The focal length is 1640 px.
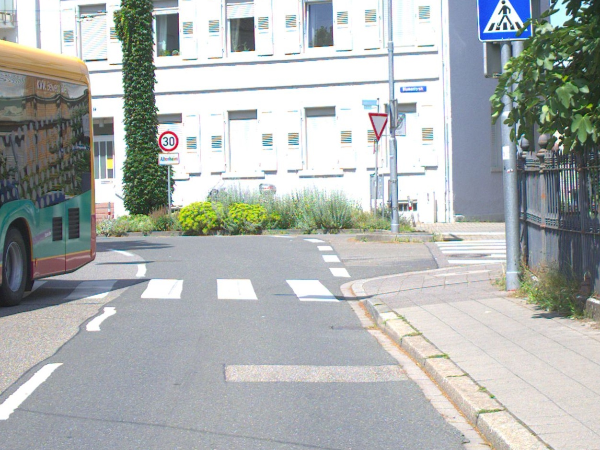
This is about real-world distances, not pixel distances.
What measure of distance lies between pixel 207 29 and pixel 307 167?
5.45m

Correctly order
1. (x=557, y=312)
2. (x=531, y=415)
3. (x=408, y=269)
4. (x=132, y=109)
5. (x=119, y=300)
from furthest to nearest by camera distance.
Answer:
1. (x=132, y=109)
2. (x=408, y=269)
3. (x=119, y=300)
4. (x=557, y=312)
5. (x=531, y=415)

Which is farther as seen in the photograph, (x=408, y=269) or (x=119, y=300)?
(x=408, y=269)

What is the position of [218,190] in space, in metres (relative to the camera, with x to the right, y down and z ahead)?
(-2.55, -1.05, 51.26)

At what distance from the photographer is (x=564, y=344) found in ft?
43.3

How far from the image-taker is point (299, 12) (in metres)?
50.0

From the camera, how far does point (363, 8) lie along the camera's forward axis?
49.2 m

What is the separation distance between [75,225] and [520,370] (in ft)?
33.8

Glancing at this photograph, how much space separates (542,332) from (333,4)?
1454 inches

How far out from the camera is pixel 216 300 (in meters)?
20.1

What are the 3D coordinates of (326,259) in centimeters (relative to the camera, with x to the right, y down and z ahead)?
(45, 58, 2850)

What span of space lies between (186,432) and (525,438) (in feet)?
6.66

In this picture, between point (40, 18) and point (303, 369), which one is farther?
point (40, 18)

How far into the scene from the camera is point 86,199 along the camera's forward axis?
21.5 metres

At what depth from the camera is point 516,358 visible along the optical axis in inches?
494

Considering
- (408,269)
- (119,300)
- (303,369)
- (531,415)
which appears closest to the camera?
(531,415)

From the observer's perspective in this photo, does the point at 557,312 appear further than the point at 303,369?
Yes

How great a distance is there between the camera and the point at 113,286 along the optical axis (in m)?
22.5

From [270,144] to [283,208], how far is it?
796cm

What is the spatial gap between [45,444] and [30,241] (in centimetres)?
1047

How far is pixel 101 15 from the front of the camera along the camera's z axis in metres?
52.8

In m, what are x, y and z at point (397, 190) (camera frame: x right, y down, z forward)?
(2.49, -0.89, 42.17)

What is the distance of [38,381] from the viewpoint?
1190 cm
